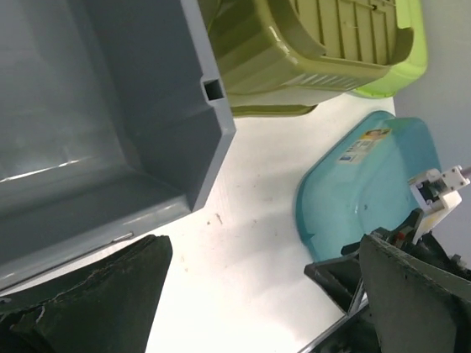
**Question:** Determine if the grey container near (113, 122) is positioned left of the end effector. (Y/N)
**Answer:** Y

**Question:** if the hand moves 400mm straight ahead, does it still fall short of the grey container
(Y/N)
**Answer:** N

